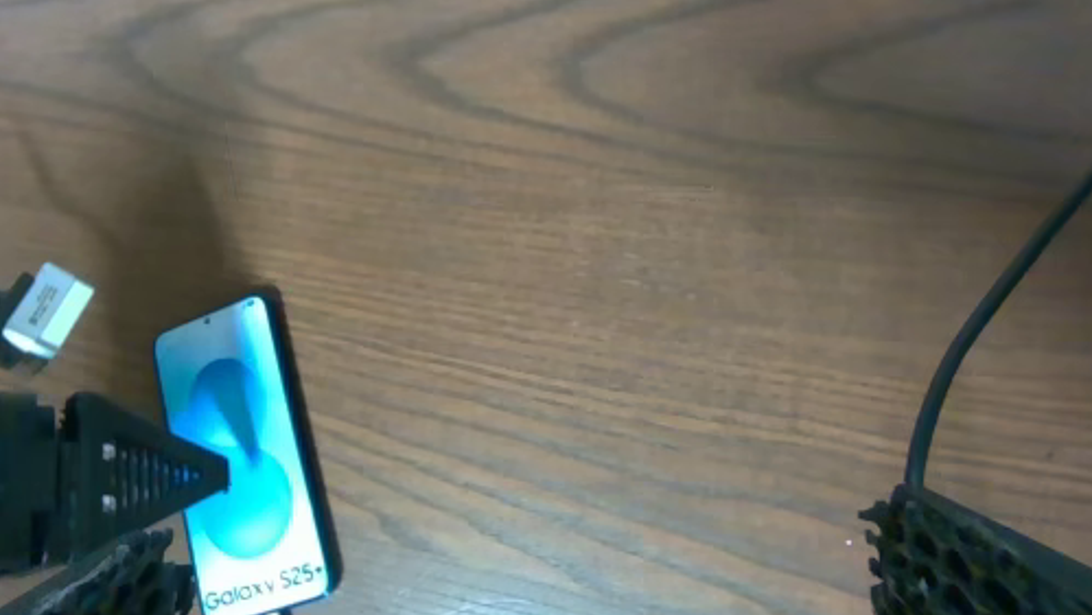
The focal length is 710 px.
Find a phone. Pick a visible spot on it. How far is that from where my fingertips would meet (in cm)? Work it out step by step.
Where the fingertips would meet: pixel (495, 572), depth: about 9.5 cm
Phone: pixel (263, 541), depth: about 34.7 cm
Forward = object depth - fingertip depth = 34.7 - 9.5 = 25.2 cm
Right of the fingertips: about -11.4 cm
Down from the fingertips: about 7.8 cm
Distance = sqrt(forward^2 + right^2 + down^2) = sqrt(25.2^2 + (-11.4)^2 + 7.8^2) = 28.7 cm
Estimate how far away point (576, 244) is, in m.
0.341
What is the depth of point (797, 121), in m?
0.323
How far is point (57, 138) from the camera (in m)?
0.440
